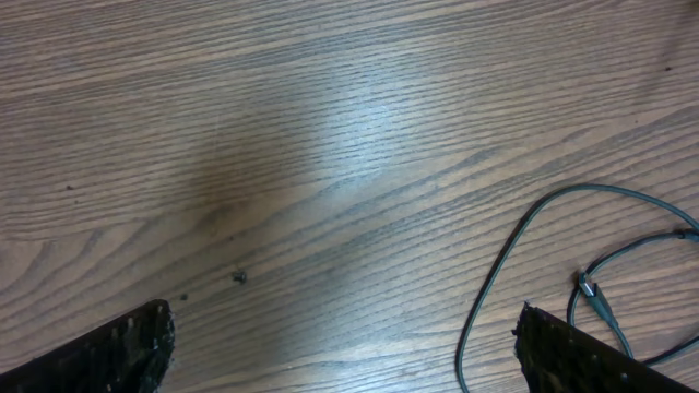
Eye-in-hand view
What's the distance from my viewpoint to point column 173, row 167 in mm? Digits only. 229
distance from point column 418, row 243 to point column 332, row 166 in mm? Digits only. 82
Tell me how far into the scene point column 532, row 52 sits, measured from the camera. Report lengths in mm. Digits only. 245
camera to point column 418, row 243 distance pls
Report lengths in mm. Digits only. 252
